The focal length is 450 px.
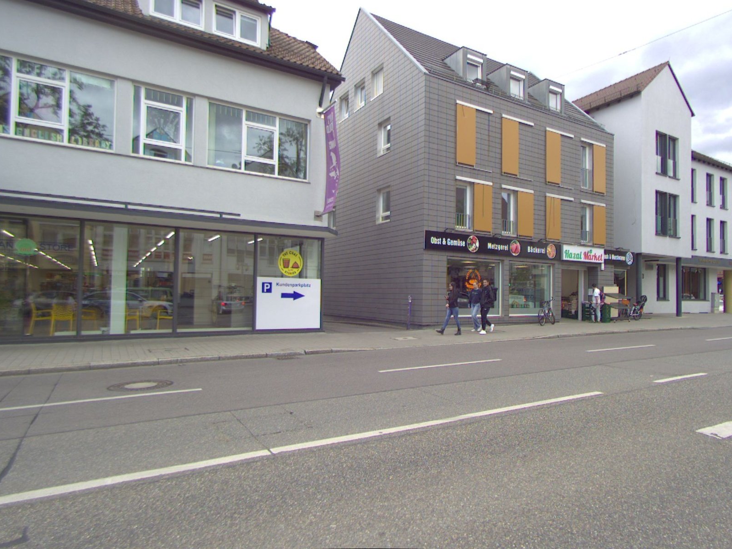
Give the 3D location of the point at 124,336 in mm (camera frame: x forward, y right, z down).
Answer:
(11522, -6108, 1513)

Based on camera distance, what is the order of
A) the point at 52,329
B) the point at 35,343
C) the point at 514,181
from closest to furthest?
the point at 35,343 < the point at 52,329 < the point at 514,181

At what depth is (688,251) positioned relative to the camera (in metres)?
31.2

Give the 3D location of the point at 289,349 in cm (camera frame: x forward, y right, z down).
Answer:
(1026, -173, 164)

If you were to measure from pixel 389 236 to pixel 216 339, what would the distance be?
879cm

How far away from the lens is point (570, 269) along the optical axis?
83.2 ft

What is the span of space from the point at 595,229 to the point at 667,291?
12892mm

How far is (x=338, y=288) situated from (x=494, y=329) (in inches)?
350

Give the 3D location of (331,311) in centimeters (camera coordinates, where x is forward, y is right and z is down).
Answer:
(2249, -170, 178)

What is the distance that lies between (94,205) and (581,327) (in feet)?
49.8

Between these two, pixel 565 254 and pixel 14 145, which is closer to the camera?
pixel 14 145

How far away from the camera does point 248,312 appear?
13.9 m

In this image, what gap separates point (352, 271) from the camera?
20.6m

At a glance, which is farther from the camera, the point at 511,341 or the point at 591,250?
the point at 591,250

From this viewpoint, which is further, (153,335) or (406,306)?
(406,306)

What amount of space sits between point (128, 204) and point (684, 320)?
2325cm

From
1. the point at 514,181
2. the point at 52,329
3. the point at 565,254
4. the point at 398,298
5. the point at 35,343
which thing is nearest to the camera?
the point at 35,343

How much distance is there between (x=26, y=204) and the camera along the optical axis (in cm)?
1028

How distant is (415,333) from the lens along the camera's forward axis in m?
13.9

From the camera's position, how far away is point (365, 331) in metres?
14.2

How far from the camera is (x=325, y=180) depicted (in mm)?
14232

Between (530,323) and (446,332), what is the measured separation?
16.5ft

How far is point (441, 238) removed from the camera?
54.6 feet
